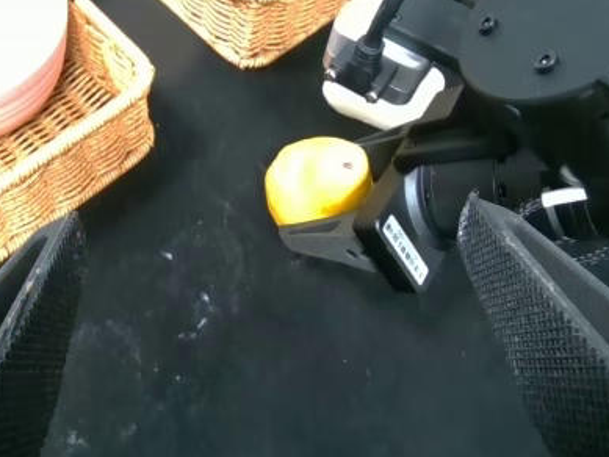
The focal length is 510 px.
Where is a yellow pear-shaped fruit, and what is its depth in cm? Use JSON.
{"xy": [320, 183], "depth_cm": 29.1}
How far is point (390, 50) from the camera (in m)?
0.221
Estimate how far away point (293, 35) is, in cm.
40.7
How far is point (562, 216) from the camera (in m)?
0.197
